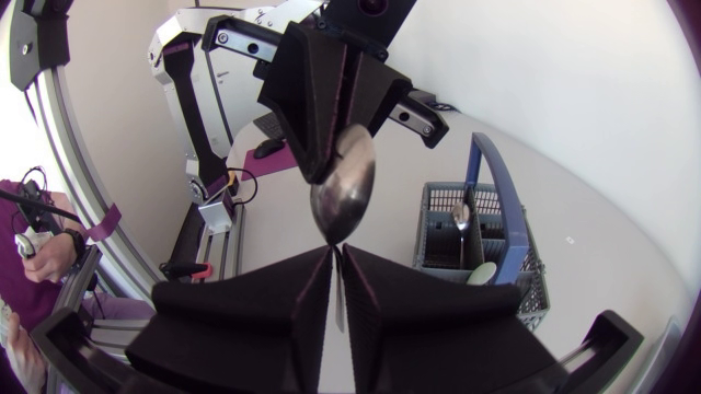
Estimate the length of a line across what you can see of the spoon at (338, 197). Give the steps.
True span: about 3.5 cm
Edges: (320, 231), (372, 140)
Span in pixels = sqrt((372 - 320)^2 + (231 - 140)^2) = 105 px
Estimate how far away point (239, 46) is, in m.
0.119
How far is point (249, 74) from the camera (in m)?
2.475
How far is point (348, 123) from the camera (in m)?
0.081
